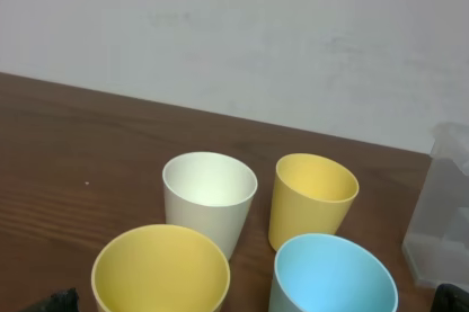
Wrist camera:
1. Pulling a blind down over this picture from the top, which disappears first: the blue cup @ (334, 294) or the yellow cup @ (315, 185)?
the yellow cup
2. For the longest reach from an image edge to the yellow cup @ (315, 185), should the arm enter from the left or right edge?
left
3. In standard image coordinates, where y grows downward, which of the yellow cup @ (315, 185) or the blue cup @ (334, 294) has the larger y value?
the blue cup
